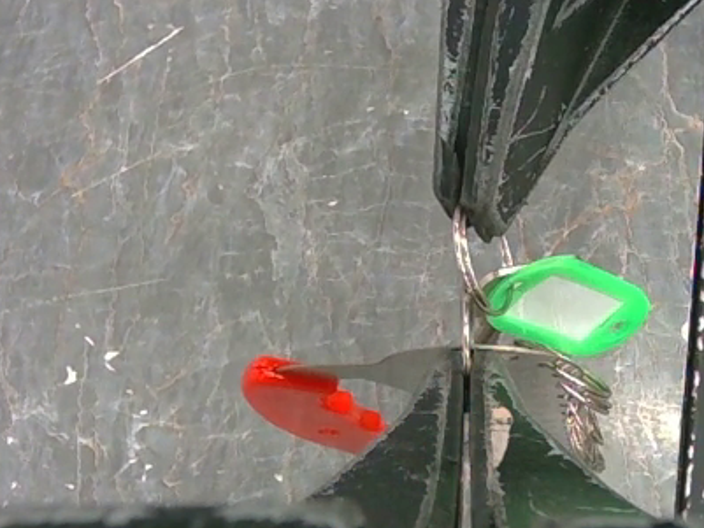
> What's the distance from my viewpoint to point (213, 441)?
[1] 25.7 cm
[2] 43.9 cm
2
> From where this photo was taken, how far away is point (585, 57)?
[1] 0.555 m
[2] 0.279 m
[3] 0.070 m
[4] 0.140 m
4
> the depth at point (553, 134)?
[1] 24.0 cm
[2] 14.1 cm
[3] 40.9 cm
2
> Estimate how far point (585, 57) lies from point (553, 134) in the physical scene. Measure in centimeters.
1.6 cm
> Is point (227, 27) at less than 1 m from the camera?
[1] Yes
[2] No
1
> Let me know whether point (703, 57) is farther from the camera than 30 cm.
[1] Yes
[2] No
1
